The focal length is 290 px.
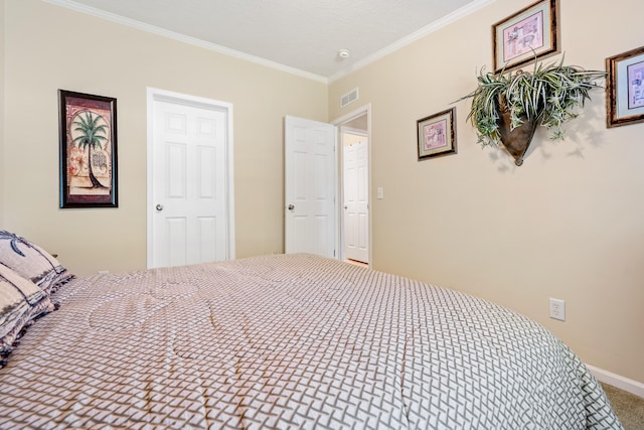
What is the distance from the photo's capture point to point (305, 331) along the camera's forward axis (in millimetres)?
760

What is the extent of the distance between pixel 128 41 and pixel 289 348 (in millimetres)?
3232

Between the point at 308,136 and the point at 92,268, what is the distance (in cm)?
260

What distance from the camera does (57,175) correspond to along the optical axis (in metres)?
2.37

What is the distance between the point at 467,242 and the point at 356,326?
6.41ft

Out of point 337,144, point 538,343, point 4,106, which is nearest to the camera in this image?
point 538,343

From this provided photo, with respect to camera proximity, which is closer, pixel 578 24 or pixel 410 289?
pixel 410 289

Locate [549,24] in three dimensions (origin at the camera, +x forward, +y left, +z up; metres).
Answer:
(1.89, -1.49, 1.24)

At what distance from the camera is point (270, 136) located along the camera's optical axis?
347 cm

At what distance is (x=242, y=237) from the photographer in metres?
3.27

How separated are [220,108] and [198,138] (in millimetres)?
419

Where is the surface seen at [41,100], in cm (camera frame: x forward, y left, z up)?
(231, 224, 92)

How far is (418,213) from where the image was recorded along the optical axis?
278 cm

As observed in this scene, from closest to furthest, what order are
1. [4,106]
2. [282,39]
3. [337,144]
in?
[4,106] → [282,39] → [337,144]

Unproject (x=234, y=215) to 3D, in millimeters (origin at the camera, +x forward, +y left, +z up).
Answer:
(3213, 967, 0)

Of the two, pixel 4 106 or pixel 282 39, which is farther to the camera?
pixel 282 39

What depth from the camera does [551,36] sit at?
6.17 feet

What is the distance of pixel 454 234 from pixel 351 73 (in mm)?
2289

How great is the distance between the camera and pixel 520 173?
80.9 inches

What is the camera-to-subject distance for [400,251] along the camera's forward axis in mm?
2957

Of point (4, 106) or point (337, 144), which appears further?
point (337, 144)

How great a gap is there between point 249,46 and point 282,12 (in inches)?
29.3

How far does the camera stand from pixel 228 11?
2.50 metres
